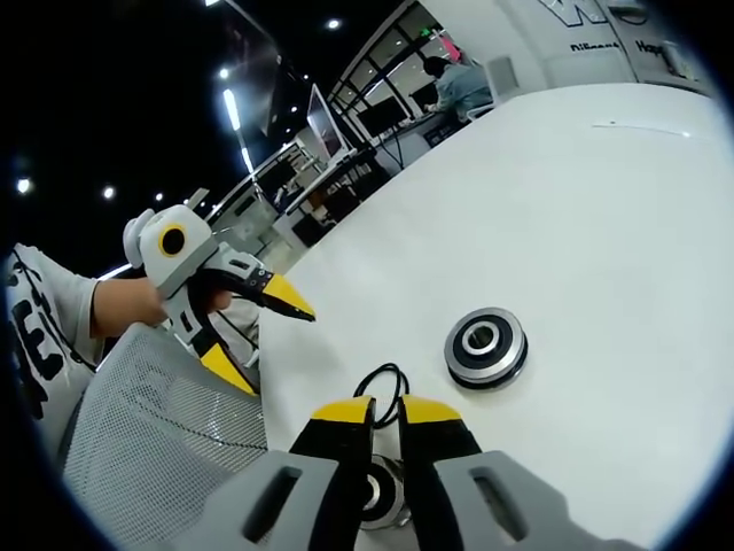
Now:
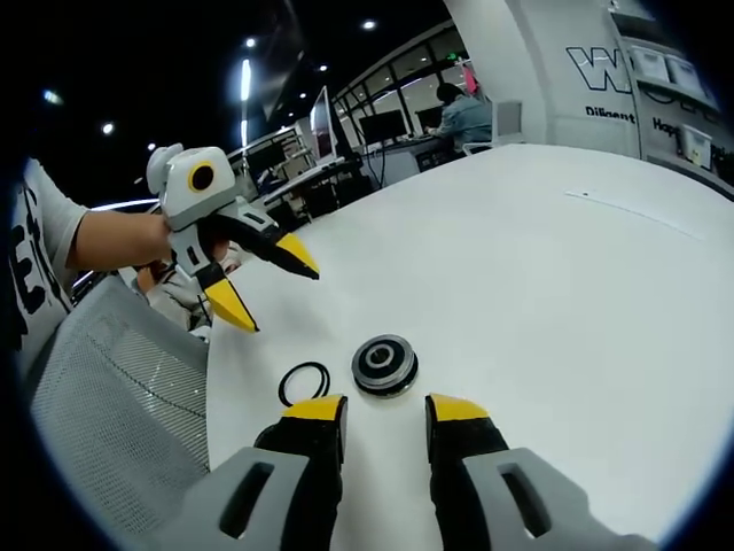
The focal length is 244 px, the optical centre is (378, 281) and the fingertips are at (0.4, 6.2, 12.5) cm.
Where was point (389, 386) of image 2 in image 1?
[500, 375]
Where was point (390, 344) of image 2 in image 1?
[491, 321]
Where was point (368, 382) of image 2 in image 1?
[470, 375]
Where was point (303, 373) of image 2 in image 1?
[376, 380]
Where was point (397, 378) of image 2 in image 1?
[509, 363]
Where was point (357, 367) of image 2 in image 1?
[452, 357]
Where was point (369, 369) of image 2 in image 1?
[470, 356]
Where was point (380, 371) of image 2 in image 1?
[484, 357]
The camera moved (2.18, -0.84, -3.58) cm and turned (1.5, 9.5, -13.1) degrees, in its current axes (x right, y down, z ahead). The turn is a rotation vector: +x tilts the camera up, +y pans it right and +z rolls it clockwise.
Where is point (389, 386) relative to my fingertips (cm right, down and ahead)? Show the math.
Match in image 1: (500, 375)
Lens distortion: too large to triangulate
Depth ≈ 13.7 cm
Right of the camera ≈ 0.6 cm
Down from the camera ≈ 6.3 cm
From the fingertips = (right, down, depth) − fingertips = (0.6, 6.3, 13.7) − (0.4, 6.2, 12.5) = (0.2, 0.1, 1.2) cm
Would the fingertips close on that exact spot? maybe
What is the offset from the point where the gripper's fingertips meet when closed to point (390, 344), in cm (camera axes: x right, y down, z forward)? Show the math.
Match in image 1: (491, 321)
Lens distortion: too large to triangulate
Depth ≈ 15.7 cm
Right of the camera = (x − centre x) × depth / focal length = (390 − 378) × 15.7 / 244 = 0.8 cm
Down from the camera = (y − centre y) × depth / focal length = (344 − 281) × 15.7 / 244 = 4.1 cm
From the fingertips = (right, down, depth) − fingertips = (0.8, 4.1, 15.7) − (0.4, 6.2, 12.5) = (0.4, -2.1, 3.2) cm
Would the fingertips close on that exact spot? no
